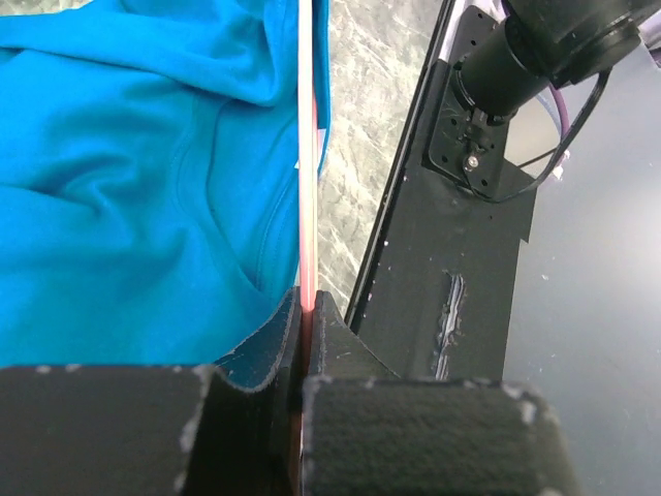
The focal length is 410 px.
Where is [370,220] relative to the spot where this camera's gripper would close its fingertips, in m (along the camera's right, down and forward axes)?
(0.035, -0.039, 0.139)

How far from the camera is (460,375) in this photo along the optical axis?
27.5 centimetres

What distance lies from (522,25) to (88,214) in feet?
0.95

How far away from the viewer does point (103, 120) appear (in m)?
0.17

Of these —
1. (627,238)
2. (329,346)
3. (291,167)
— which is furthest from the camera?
(627,238)

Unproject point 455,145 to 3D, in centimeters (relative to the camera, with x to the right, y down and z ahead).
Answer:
(10.3, -8.6, 32.8)

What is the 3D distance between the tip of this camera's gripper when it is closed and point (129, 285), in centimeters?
8.0

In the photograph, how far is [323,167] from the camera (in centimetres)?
28.6

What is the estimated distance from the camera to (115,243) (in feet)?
0.54

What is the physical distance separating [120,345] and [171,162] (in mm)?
89

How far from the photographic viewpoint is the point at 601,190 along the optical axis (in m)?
0.39

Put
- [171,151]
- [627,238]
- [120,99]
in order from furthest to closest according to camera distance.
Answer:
[627,238]
[171,151]
[120,99]

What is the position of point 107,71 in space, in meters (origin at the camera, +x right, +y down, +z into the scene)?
(-0.101, -0.082, 0.182)

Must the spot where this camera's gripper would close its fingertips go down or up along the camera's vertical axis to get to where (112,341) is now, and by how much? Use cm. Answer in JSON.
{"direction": "down", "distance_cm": 1.9}

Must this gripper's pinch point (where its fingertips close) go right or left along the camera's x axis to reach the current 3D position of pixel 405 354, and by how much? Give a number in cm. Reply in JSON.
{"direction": "right", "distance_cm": 5.6}

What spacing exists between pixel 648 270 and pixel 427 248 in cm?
25.2

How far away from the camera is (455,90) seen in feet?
1.12

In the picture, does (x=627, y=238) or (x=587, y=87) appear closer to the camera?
(x=627, y=238)

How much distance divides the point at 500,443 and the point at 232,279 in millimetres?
176

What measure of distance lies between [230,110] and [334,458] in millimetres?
236

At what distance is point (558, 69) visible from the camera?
0.875 ft

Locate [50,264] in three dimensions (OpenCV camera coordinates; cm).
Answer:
(-10.2, 0.5, 14.6)

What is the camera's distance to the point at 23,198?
5.66 inches

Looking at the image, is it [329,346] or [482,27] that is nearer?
[329,346]

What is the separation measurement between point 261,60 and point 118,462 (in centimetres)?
23.7

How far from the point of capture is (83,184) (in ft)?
0.53

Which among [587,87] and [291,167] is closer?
[291,167]
